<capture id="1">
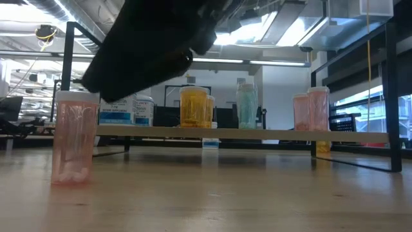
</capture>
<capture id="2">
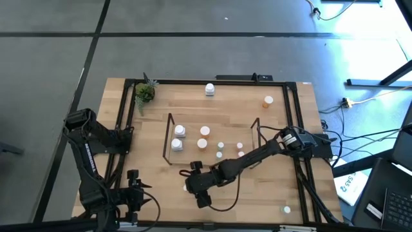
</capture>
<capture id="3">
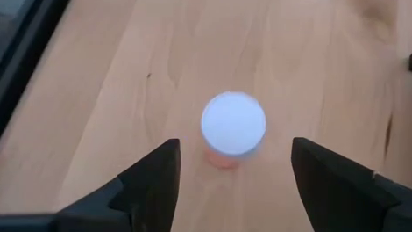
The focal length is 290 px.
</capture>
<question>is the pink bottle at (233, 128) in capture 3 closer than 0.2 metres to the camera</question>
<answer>Yes.</answer>
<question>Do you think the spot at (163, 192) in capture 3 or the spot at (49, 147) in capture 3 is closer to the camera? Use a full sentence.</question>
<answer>For the spot at (163, 192) in capture 3 versus the spot at (49, 147) in capture 3, closer to the camera is the spot at (163, 192) in capture 3.</answer>
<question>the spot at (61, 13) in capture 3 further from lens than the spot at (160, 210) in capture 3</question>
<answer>Yes.</answer>
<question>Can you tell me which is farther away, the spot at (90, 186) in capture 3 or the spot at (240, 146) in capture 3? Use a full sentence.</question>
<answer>Ranking the spot at (90, 186) in capture 3 and the spot at (240, 146) in capture 3 by depth, the farther comes out as the spot at (90, 186) in capture 3.</answer>
